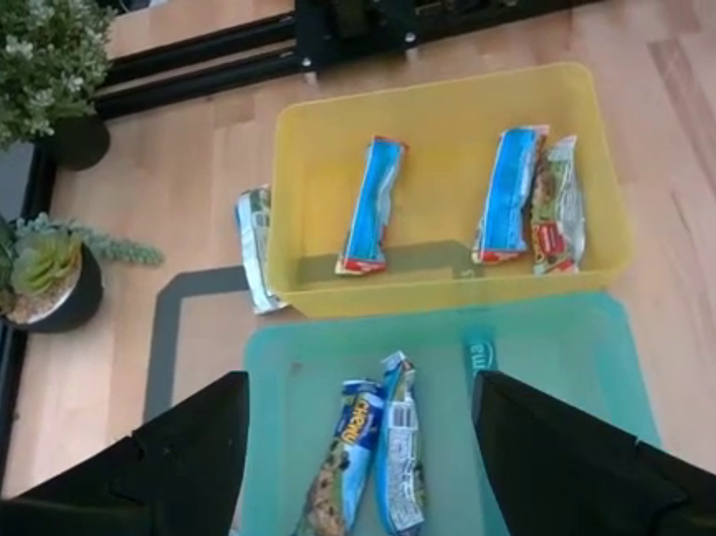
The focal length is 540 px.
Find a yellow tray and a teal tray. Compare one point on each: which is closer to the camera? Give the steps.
Yellow tray: pixel (450, 116), depth ≈ 46.9 cm
Teal tray: pixel (561, 336), depth ≈ 40.2 cm
Compare the depths: 40.2 < 46.9
Answer: teal tray
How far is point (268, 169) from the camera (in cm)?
54.4
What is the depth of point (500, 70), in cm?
52.0
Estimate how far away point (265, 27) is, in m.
0.604
